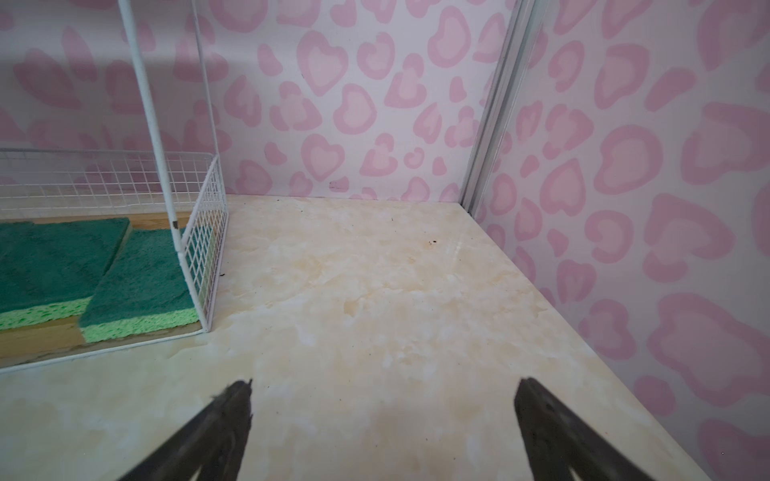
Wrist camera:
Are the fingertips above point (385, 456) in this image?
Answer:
Yes.
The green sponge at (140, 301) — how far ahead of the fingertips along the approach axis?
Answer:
Something like 103 millimetres.
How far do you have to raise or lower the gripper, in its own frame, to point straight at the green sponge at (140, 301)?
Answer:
You'd move 41 millimetres down.
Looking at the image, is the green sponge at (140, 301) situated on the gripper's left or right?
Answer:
I'm going with left.
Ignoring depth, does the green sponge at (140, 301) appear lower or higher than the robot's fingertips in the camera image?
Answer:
The green sponge at (140, 301) is higher in the camera image.
